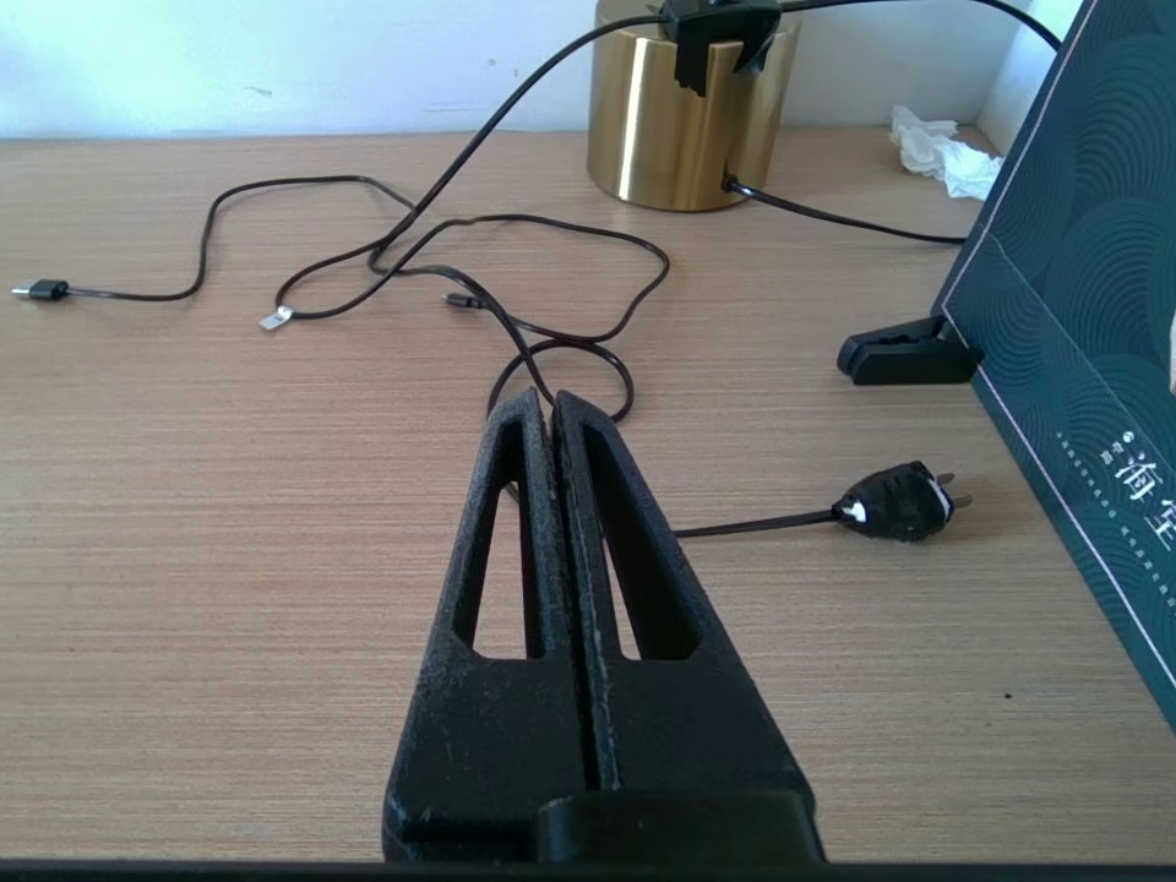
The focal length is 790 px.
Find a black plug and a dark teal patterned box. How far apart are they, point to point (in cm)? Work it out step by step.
Black plug: pixel (899, 506), depth ≈ 32.2 cm
Dark teal patterned box: pixel (1079, 267), depth ≈ 31.7 cm
Offset across the image ≈ 12.1 cm
Depth offset = 32.2 - 31.7 = 0.5 cm
Distance = sqrt(offset across the image^2 + depth offset^2) = sqrt(12.1^2 + 0.5^2) = 12.1 cm
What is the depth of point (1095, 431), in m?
0.310
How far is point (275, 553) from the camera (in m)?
0.327
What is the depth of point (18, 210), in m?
0.510
